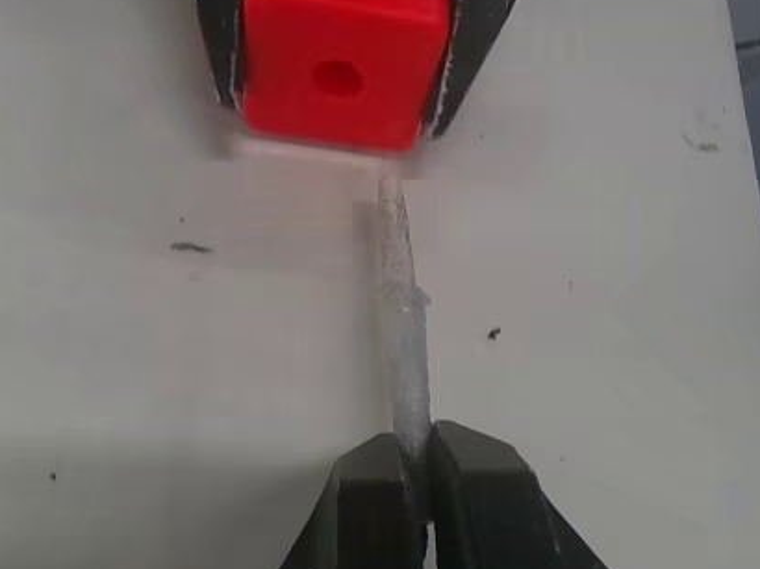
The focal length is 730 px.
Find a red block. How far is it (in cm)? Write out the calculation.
Pixel: (336, 45)
Endpoints: (245, 46), (443, 46)
Span in the image = 443 - 245 = 198 px
True span ~ 2.8 cm
Depth = focal length * true span / span in the image = 730 * 2.8 / 198 = 10.3 cm
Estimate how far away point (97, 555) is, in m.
0.099
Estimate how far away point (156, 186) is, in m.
0.118
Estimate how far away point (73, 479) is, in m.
0.102
